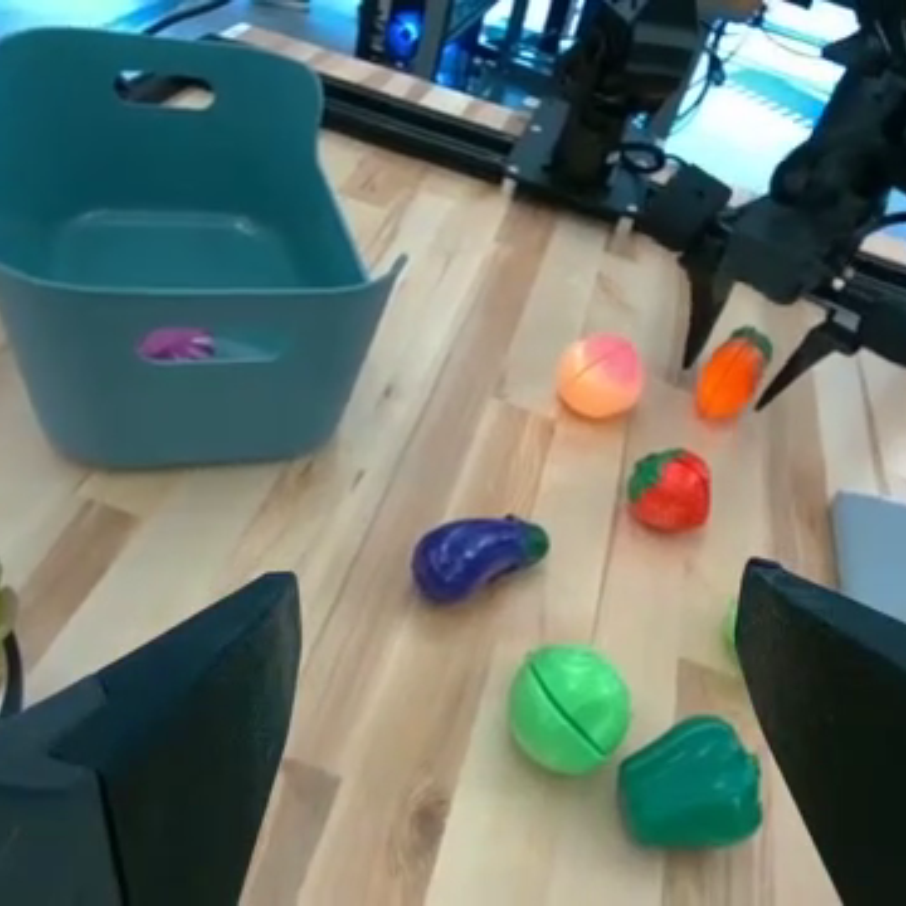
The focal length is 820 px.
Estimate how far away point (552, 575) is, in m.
0.419
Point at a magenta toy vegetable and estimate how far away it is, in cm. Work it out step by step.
Pixel: (471, 552)
Edge pixels: (463, 521), (491, 580)
Span in the image = sqrt((491 - 463)^2 + (580 - 521)^2) = 65 px
Real span ≈ 3.1 cm
Depth = focal length * real span / span in the image = 820 * 3.1 / 65 = 39.1 cm
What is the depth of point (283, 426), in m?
0.409
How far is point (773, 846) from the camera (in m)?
0.338
